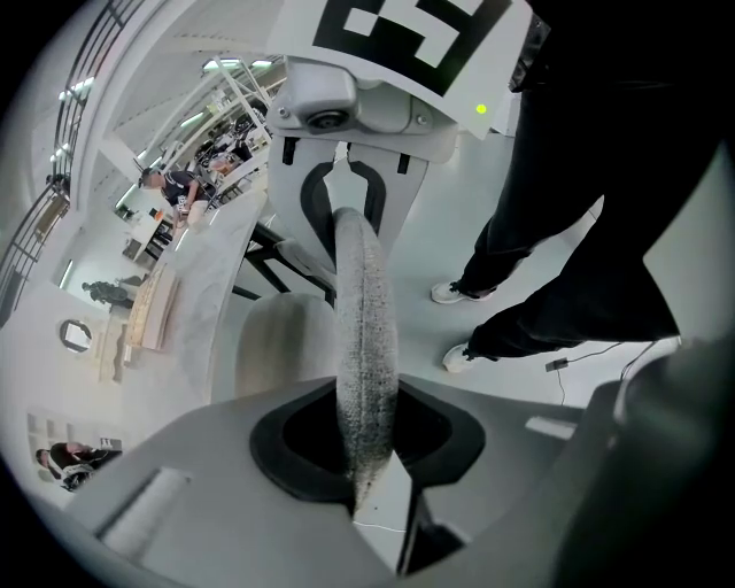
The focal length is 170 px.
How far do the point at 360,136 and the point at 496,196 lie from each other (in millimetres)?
1583

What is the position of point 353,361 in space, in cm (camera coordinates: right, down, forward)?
(-0.4, 3.3, 7.9)

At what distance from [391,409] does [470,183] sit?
1.729 metres

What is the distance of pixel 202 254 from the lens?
26.7cm

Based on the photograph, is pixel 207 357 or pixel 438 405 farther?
pixel 207 357

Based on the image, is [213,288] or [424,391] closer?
[424,391]

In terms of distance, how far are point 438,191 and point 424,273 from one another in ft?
2.592

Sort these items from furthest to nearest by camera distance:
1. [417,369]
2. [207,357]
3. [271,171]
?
[417,369]
[207,357]
[271,171]

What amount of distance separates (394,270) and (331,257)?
37.17 inches

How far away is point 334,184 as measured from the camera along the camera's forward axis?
1.550 m

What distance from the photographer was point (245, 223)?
10.15 inches

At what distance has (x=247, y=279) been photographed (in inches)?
53.76

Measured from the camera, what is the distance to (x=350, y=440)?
6.2 centimetres

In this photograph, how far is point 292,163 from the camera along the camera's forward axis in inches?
3.29

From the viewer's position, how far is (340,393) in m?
0.075

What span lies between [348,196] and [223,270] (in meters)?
1.432

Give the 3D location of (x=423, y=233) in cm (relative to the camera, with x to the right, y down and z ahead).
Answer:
(41.3, -38.8, 109.8)

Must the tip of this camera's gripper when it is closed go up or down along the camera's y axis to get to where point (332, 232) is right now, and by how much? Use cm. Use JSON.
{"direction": "up", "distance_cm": 9.8}

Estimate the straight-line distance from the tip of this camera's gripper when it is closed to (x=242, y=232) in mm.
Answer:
289

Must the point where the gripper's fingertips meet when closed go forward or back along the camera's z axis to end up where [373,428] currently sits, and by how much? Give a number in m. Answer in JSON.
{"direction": "back", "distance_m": 0.046}

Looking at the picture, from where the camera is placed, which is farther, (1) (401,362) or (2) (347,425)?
(1) (401,362)

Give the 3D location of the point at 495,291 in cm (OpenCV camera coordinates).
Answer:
(73.6, 0.0, 81.6)

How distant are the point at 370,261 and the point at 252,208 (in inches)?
12.03

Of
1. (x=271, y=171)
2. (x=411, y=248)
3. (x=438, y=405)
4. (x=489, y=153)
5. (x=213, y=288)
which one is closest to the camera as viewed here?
(x=438, y=405)

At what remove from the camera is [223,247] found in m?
0.247

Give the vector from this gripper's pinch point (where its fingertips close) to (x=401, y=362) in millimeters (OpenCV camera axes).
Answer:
(189, 303, 707)

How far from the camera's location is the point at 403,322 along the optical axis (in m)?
0.899
